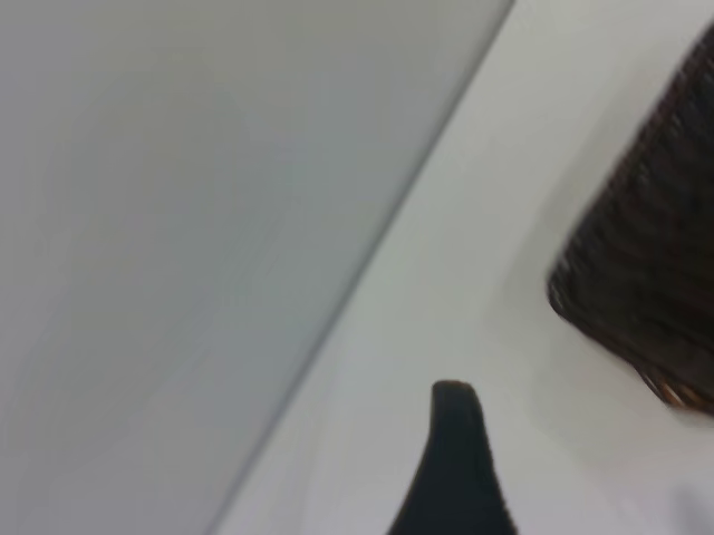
**From this vantage point, how far off is the grey wall @ column 167, row 223 in centimeters?**
66.8

**Estimate, in the real 3D scene, the distance from point column 476, row 190 to the black basket @ column 653, row 268. I need it in centimeters.**
24.0

**Range to the black basket @ column 653, row 268 in centimeters?**
54.6

**What depth does the camera see point column 99, row 162 at in centimeters?**
60.5

**distance camera point column 103, row 372
I need it in centimeters.**
69.2

